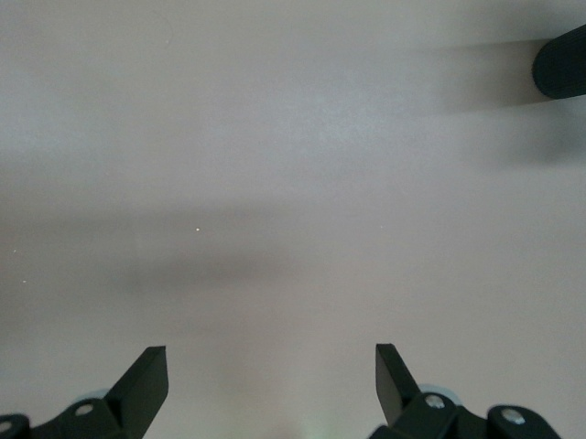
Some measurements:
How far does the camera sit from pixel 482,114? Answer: Approximately 57.8 cm.
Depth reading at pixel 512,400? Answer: Approximately 67.8 cm.
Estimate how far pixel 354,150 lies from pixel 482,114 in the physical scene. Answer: Approximately 21.9 cm.
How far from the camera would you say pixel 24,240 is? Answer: Approximately 59.5 cm.
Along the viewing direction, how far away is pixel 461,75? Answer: Approximately 56.6 cm.
